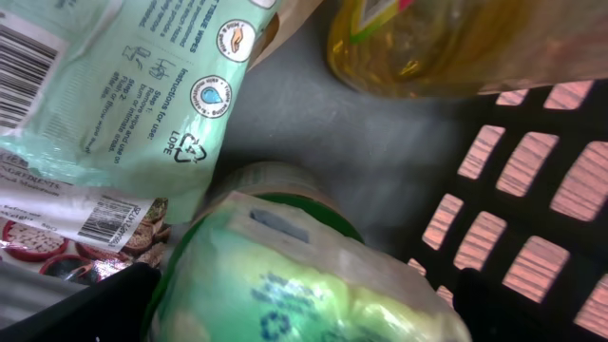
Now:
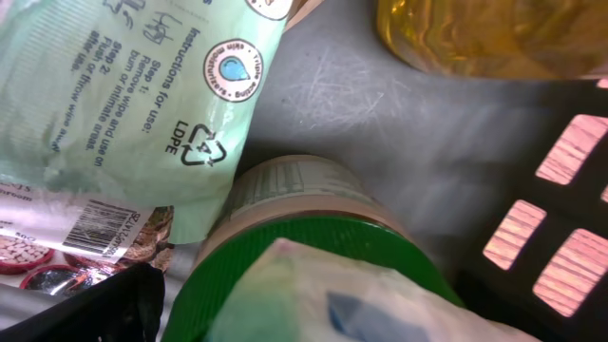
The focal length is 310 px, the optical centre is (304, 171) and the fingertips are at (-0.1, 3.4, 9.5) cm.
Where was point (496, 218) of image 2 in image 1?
[430, 210]
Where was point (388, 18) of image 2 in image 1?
[333, 55]
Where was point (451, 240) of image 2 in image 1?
[397, 231]
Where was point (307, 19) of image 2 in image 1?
[272, 56]
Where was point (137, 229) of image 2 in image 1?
[137, 221]
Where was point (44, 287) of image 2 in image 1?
[58, 274]
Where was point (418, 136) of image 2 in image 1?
[366, 145]
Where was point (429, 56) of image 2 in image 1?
[363, 83]
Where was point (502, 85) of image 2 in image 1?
[430, 104]
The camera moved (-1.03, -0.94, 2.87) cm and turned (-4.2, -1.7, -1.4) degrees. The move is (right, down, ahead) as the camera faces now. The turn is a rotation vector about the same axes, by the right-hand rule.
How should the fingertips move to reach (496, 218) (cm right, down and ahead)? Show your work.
Match in image 1: (430, 210)
Lens distortion: small
With the camera's turn undone = (430, 210) rotated by (4.2, 1.7, 1.4) degrees = (439, 191)
Shift in x = 439 - 496 = -57 px
Pixels from centre = 439 - 304 = 135 px
Depth = (focal length × move right - pixels from centre × move ahead) / shift = (310 × (-1.03) - 135 × 2.87) / (-57) = (-319.3 - 387.45) / (-57) = -706.75 / (-57) = 12.4 cm
Right of the camera = (x - centre x) × depth / focal length = (496 - 304) × 12.4 / 310 = 7.7 cm
Down from the camera = (y - centre y) × depth / focal length = (218 - 171) × 12.4 / 310 = 1.9 cm
From the fingertips = (right, down, depth) - fingertips = (7.7, 1.9, 12.4) - (-0.1, 3.4, 9.5) = (7.8, -1.5, 2.9) cm
Between the fingers? no
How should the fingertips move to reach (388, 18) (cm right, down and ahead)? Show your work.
Match in image 1: (333, 55)
Lens distortion: small
With the camera's turn undone = (333, 55) rotated by (4.2, 1.7, 1.4) degrees = (347, 29)
Shift in x = 347 - 388 = -41 px
Pixels from centre = 347 - 304 = 43 px
Depth = (focal length × move right - pixels from centre × move ahead) / shift = (310 × (-1.03) - 43 × 2.87) / (-41) = (-319.3 - 123.41) / (-41) = -442.71 / (-41) = 10.8 cm
Right of the camera = (x - centre x) × depth / focal length = (388 - 304) × 10.8 / 310 = 2.9 cm
Down from the camera = (y - centre y) × depth / focal length = (18 - 171) × 10.8 / 310 = -5.3 cm
From the fingertips = (right, down, depth) - fingertips = (2.9, -5.3, 10.8) - (-0.1, 3.4, 9.5) = (3.0, -8.7, 1.3) cm
Between the fingers? no
